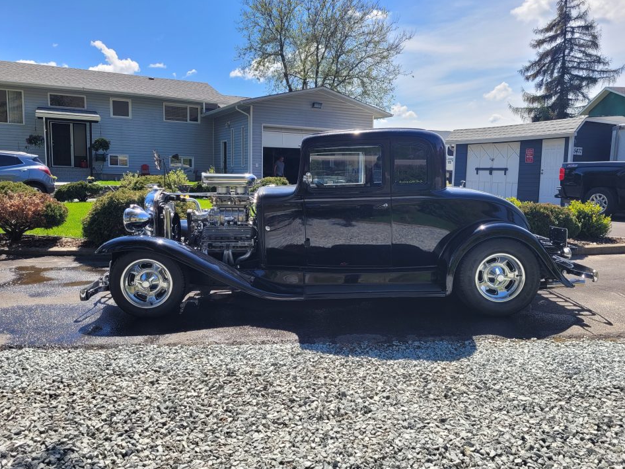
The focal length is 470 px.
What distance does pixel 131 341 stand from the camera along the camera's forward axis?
4182mm

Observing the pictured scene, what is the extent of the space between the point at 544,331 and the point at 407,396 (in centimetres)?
214

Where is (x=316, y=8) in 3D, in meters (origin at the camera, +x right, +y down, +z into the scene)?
(0.22, -13.95, 28.96)

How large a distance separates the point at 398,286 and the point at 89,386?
9.75 feet

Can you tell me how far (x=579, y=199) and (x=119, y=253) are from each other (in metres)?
13.0

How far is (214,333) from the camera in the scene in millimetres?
4410

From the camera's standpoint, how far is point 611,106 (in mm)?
29416

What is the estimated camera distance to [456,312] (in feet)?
16.8

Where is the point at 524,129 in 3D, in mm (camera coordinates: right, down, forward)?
(8625, -4282, 19120)

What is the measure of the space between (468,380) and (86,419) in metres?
2.45

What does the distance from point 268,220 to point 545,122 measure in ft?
59.0

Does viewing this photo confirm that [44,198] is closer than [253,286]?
No

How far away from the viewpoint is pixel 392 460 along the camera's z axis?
93.5 inches

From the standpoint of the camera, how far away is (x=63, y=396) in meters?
3.01

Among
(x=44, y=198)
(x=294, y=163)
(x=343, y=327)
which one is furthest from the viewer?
(x=294, y=163)

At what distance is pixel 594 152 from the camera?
694 inches

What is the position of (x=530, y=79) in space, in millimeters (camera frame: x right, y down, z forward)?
(18817, -13396, 40637)

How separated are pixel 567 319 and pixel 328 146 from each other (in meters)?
3.04

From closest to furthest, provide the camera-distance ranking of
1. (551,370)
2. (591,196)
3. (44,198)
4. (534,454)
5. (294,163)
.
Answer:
(534,454) < (551,370) < (44,198) < (591,196) < (294,163)

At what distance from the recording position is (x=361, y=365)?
3566 millimetres

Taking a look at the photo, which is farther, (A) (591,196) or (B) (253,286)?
(A) (591,196)

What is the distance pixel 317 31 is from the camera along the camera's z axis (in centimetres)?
2945

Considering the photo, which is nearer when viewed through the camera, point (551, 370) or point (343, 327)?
point (551, 370)
